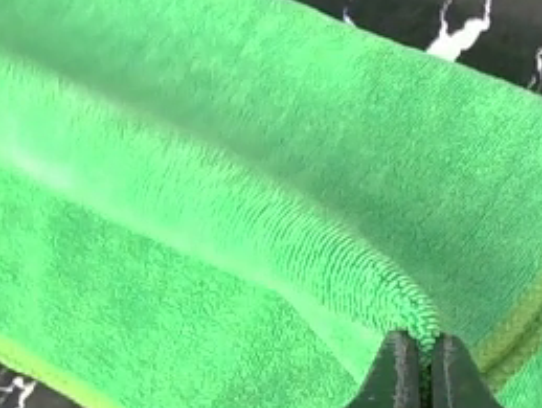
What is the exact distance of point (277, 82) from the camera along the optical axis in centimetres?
26.7

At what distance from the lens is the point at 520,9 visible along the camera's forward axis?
260 millimetres

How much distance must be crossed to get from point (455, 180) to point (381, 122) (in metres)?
0.032

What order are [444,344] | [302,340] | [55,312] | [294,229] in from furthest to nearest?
[55,312] → [302,340] → [294,229] → [444,344]

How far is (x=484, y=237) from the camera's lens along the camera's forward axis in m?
0.214

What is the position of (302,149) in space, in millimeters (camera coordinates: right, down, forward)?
(10, -16, 252)

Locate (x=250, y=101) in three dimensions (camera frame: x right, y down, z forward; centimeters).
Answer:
(-0.6, -3.2, 26.7)

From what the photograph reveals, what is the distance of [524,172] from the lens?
0.726ft

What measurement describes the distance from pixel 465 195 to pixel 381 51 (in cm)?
6.0

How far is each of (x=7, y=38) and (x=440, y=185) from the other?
0.550 feet

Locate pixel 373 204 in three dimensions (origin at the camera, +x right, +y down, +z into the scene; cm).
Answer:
(2.9, 0.0, 23.2)

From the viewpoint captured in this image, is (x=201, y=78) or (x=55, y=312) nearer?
(x=201, y=78)

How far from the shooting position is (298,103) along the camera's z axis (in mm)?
261

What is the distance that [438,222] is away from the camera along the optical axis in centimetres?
22.2

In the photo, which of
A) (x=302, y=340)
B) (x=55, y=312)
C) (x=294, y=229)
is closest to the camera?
(x=294, y=229)

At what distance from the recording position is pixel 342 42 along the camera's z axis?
0.870 feet

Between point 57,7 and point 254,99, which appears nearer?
point 254,99

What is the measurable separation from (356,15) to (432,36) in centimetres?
3.0

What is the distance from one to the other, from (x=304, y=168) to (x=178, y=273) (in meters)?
0.064

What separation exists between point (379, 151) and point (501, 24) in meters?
0.064

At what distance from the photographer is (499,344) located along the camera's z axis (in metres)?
0.191

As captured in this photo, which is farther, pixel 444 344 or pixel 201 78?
pixel 201 78

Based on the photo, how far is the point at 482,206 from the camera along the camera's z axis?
0.722 feet
